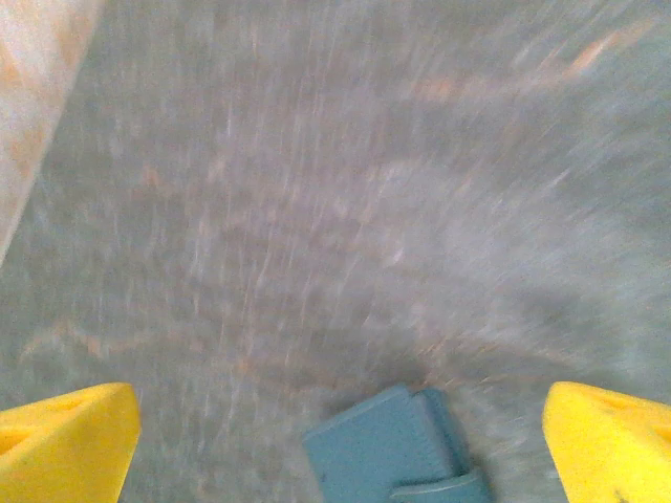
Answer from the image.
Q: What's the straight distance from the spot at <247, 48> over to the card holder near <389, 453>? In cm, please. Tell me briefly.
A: Best guess: 29.3 cm.
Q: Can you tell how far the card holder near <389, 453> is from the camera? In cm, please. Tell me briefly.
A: Approximately 19.8 cm.
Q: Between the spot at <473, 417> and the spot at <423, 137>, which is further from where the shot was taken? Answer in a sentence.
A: The spot at <423, 137> is farther.
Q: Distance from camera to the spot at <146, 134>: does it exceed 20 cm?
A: yes
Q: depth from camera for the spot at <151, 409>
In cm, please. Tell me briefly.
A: 30.2 cm, roughly.
